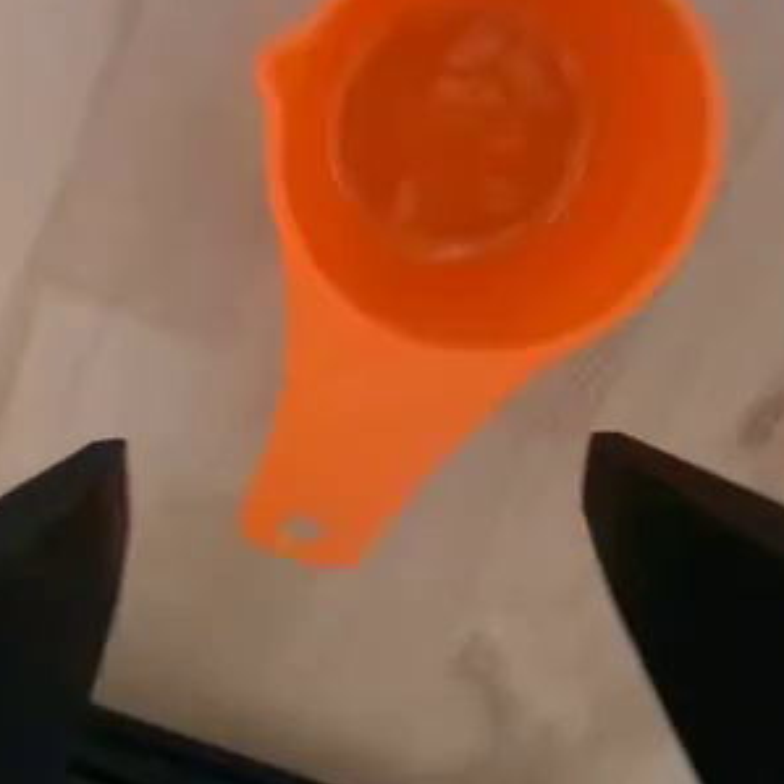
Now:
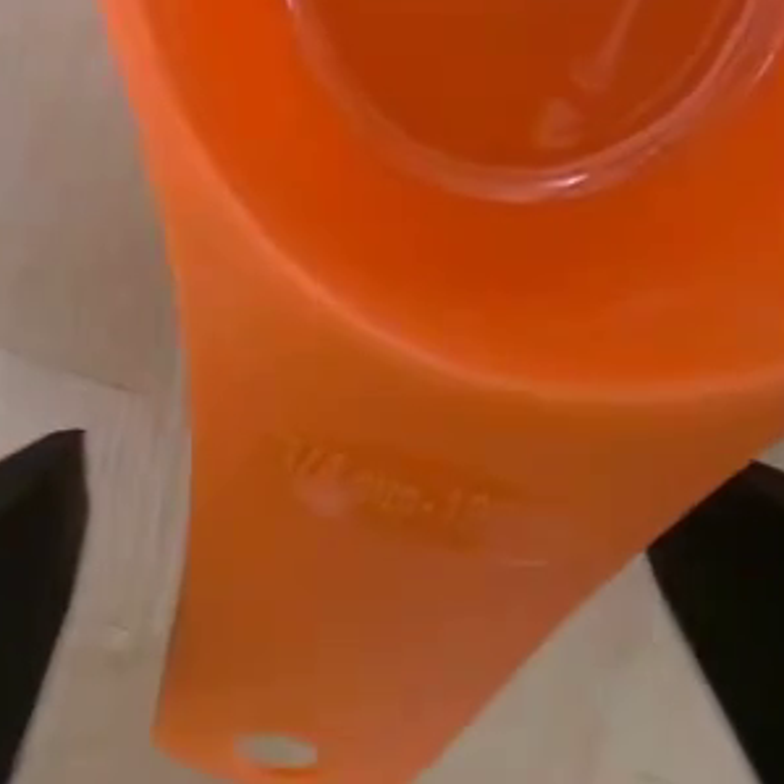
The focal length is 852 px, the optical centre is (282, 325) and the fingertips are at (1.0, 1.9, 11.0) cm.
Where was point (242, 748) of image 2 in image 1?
[281, 525]
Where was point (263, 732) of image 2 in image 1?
[293, 516]
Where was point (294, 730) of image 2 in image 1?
[309, 514]
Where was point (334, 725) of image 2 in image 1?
[329, 515]
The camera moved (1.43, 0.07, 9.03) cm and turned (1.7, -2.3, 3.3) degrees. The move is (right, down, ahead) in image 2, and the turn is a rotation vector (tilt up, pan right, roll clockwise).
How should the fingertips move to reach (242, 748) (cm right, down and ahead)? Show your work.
Match in image 1: (281, 525)
Lens distortion: small
Without the rotation = (281, 525) rotated by (-1.7, 2.3, -3.3) degrees = (328, 551)
Parallax in y = 551 − 748 = -197 px
Pixels from centre = 551 − 325 = 226 px
Depth = (focal length × move down − pixels from centre × move ahead) / parallax = (852 × 0.07 − 226 × 9.03) / (-197) = (59.64 − 2040.78) / (-197) = -1981.14 / (-197) = 10.1 cm
Right of the camera = (x − centre x) × depth / focal length = (242 − 282) × 10.1 / 852 = -0.5 cm
Down from the camera = (y − centre y) × depth / focal length = (748 − 325) × 10.1 / 852 = 5.0 cm
Offset = (right, down, depth) − fingertips = (-0.5, 5.0, 10.1) − (1.0, 1.9, 11.0) = (-1.5, 3.1, -0.9) cm
Is that point where the fingertips would close? no
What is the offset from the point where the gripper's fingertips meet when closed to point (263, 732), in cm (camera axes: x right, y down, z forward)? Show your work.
Match in image 1: (293, 516)
Lens distortion: small
Without the rotation = (293, 516) rotated by (-1.7, 2.3, -3.3) degrees = (339, 541)
Parallax in y = 541 − 732 = -191 px
Pixels from centre = 541 − 325 = 216 px
Depth = (focal length × move down − pixels from centre × move ahead) / parallax = (852 × 0.07 − 216 × 9.03) / (-191) = (59.64 − 1950.48) / (-191) = -1890.84 / (-191) = 9.9 cm
Right of the camera = (x − centre x) × depth / focal length = (263 − 282) × 9.9 / 852 = -0.2 cm
Down from the camera = (y − centre y) × depth / focal length = (732 − 325) × 9.9 / 852 = 4.7 cm
Offset = (right, down, depth) − fingertips = (-0.2, 4.7, 9.9) − (1.0, 1.9, 11.0) = (-1.2, 2.8, -1.1) cm
Is that point where the fingertips would close? no
